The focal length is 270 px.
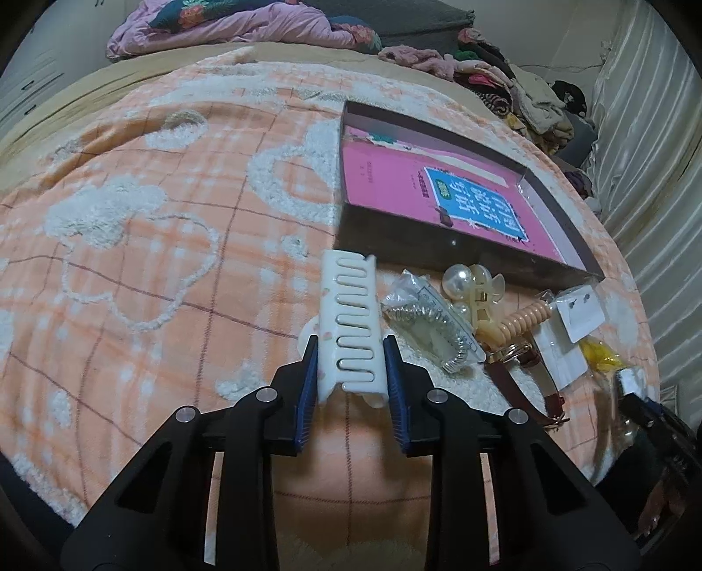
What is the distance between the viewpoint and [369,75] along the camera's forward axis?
0.579 m

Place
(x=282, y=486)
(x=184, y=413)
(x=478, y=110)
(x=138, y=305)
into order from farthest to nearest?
(x=478, y=110) → (x=138, y=305) → (x=282, y=486) → (x=184, y=413)

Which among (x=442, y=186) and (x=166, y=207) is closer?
(x=166, y=207)

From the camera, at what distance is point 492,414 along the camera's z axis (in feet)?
0.229

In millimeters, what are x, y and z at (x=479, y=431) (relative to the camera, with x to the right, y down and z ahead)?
(38, 45, 64)

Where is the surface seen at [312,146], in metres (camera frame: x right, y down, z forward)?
(-0.038, -0.135, 0.249)

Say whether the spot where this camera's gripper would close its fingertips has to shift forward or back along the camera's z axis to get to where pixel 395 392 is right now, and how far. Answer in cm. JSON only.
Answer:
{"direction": "back", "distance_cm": 4.5}

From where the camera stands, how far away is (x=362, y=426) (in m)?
0.120

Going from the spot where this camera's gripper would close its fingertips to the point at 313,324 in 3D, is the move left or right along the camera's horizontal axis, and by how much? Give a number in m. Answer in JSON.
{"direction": "left", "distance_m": 0.019}

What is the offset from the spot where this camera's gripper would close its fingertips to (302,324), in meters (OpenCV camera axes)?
(-0.025, -0.011, 0.010)

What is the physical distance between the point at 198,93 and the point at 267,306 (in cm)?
40.7

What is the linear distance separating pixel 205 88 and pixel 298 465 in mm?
517

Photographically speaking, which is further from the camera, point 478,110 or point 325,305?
point 478,110

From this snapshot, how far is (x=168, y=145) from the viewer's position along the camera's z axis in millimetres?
208

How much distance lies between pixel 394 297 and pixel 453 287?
43mm

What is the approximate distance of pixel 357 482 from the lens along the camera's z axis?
10.4 centimetres

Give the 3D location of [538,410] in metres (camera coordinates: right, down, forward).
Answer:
(0.140, 0.097, 0.147)

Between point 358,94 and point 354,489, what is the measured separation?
0.567 meters

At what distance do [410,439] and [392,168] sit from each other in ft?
0.825

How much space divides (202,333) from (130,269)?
2.71 inches

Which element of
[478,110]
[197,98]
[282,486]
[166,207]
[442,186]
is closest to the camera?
[282,486]

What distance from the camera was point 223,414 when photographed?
71 mm

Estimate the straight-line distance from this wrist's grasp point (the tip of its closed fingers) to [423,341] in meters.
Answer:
0.049

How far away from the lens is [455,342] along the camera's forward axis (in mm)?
144

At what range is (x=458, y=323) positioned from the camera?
0.146 meters

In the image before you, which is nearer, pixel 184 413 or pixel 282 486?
pixel 184 413

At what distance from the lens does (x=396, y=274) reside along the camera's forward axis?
0.176m
